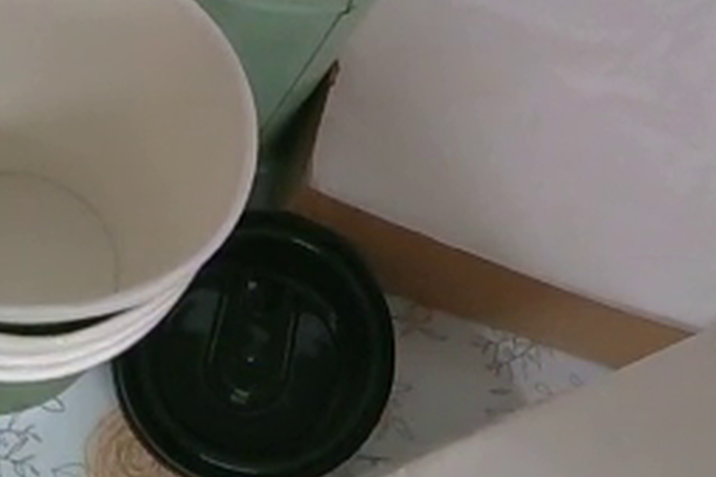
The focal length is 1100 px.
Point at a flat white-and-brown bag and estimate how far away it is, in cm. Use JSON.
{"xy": [573, 80], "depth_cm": 44.5}
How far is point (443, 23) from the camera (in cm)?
42.8
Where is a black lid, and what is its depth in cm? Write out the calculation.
Position in the image: (255, 354)
Edge pixels: (176, 472), (363, 264)
Span in pixels = √((363 − 176)² + (472 − 264)²) = 280 px
Real span ≈ 9.0 cm
Distance = focal length × real span / span in pixels = 1100 × 9.0 / 280 = 35.4 cm
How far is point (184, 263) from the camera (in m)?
0.225
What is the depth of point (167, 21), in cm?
25.5
